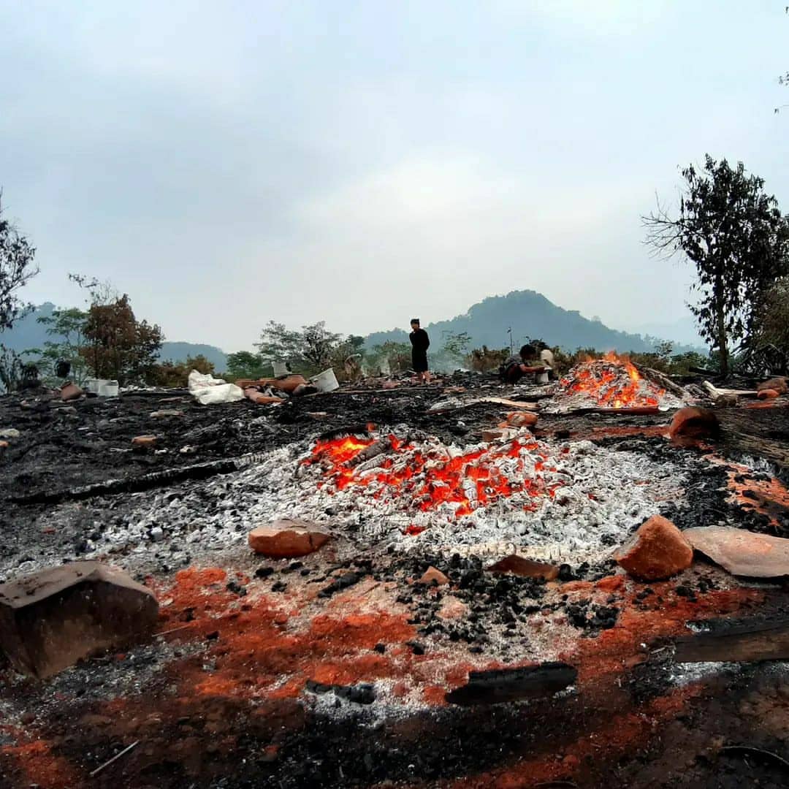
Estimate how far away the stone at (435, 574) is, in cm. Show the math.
Edge pixels: (418, 580), (449, 580)
Real span ≈ 19.6 cm
Span in the image = 449 - 418 = 31 px
Focal length ≈ 530 px
Depth = focal length · real span / span in the image = 530 · 19.6 / 31 = 335.1 cm
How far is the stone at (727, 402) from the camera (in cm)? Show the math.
Edge pixels: (714, 401), (738, 401)
Real span ≈ 34.6 cm
Span in the image = 738 - 714 = 24 px
Depth = focal length · real span / span in the image = 530 · 34.6 / 24 = 764.1 cm
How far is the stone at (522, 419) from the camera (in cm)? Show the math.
Edge pixels: (506, 418), (538, 419)
Real span ≈ 40.8 cm
Span in the image = √((538 - 506)² + (419 - 418)²) = 32 px
Depth = focal length · real span / span in the image = 530 · 40.8 / 32 = 675.8 cm
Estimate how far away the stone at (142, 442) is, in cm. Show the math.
Edge pixels: (131, 441), (157, 441)
Real span ≈ 33.7 cm
Span in the image = 157 - 131 = 26 px
Depth = focal length · real span / span in the image = 530 · 33.7 / 26 = 687.0 cm
